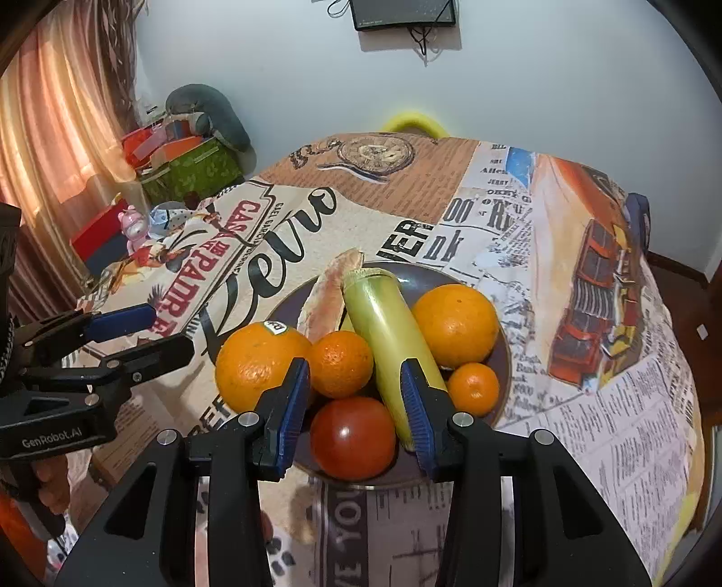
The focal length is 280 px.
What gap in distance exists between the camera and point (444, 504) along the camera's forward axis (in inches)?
5.03

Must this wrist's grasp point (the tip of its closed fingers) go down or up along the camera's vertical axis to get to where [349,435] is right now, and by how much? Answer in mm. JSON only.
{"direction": "down", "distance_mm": 31}

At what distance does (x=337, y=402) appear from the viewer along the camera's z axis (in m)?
0.142

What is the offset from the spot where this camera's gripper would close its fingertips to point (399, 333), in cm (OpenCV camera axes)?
(2.5, -1.7, 2.4)

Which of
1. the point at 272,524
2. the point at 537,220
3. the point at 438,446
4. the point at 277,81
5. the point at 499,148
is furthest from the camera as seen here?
the point at 277,81

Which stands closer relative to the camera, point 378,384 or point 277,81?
point 378,384

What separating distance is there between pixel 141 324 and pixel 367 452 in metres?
0.168

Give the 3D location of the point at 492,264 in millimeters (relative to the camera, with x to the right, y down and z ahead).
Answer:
(141, -34, 254)

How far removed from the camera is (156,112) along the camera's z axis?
1141 mm

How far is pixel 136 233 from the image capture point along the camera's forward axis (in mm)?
682

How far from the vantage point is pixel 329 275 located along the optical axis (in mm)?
228

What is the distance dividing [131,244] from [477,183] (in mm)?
970

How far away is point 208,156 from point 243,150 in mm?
209

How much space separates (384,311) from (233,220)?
1.032ft

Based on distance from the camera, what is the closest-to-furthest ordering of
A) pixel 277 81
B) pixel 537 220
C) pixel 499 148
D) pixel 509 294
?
pixel 509 294
pixel 537 220
pixel 499 148
pixel 277 81

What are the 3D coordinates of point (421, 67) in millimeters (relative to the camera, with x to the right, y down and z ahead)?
(274, -921, 805)

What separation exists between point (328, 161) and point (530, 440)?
0.450m

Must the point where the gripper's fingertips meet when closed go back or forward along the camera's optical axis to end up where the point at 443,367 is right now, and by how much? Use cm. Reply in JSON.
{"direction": "forward", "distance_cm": 4.5}

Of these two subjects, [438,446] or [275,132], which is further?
[275,132]

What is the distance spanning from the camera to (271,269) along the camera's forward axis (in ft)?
0.946

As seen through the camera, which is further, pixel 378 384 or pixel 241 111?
pixel 241 111

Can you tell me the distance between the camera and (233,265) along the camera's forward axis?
1.047 ft

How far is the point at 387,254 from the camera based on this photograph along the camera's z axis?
0.966 feet

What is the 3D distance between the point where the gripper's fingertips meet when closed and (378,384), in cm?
3.1

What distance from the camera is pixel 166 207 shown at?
559mm

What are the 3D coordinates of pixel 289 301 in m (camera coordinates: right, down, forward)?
(-0.054, 0.002, 0.239)

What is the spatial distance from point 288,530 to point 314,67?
4.647ft
